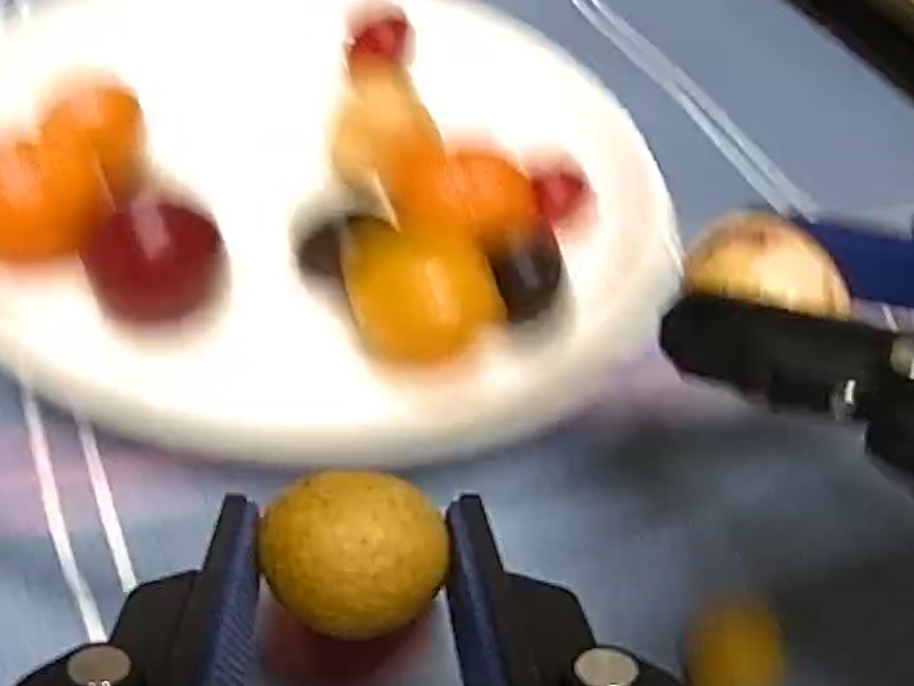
Explaining to a person looking back at the camera: is the red fruit seen at (155, 257) on their right or left relative to the small yellow fruit seen at (351, 546)? Right.
If a cloth were dragged sideways across the view toward the left, which would be the final one it met, the red fruit seen at (155, 257) or the small yellow fruit seen at (351, 546)? The red fruit.
A rangefinder aimed at the red fruit seen at (155, 257) accidentally measured the small yellow fruit seen at (351, 546) instead. Is the resulting reading for the red fruit seen at (155, 257) too high or too low? Too low.
